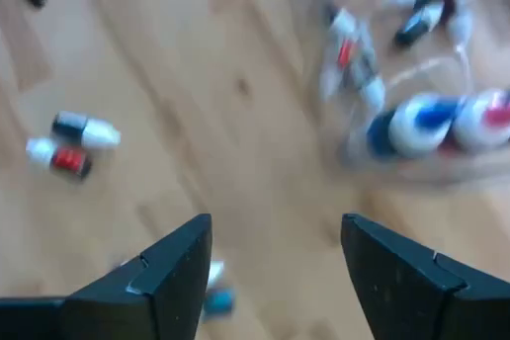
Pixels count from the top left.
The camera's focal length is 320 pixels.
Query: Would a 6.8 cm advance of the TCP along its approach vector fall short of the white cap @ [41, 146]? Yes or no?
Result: Yes.
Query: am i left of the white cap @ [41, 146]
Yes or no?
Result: No.
